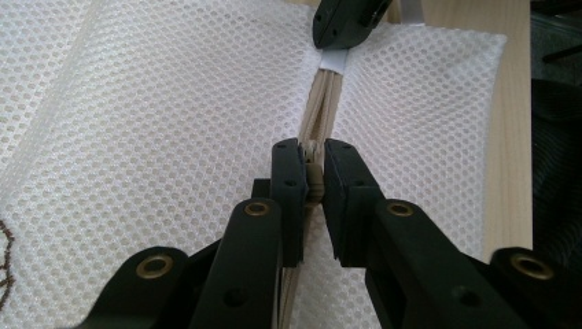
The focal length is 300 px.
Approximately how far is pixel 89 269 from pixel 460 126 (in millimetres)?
167

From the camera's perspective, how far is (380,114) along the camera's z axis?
0.14 metres

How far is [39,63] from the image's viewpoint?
0.13 metres

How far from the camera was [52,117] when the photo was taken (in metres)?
0.12

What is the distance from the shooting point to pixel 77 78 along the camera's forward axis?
129mm

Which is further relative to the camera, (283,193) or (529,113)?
(529,113)

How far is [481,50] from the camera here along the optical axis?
0.14 m

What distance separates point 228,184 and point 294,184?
0.159 ft

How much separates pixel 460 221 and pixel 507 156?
0.04 meters

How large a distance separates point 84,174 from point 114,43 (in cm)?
6.2

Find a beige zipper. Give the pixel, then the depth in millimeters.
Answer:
(323,103), 137 millimeters

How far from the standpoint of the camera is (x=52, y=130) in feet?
0.40

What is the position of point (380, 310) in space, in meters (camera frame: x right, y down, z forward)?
(0.021, 0.034, 0.069)

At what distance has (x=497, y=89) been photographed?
15.1cm

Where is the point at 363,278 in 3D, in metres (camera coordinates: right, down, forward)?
(0.028, 0.045, 0.118)

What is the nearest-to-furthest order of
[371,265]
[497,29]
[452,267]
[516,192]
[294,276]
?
[452,267] → [371,265] → [294,276] → [516,192] → [497,29]

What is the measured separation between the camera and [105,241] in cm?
11.1

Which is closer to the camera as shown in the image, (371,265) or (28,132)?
(371,265)
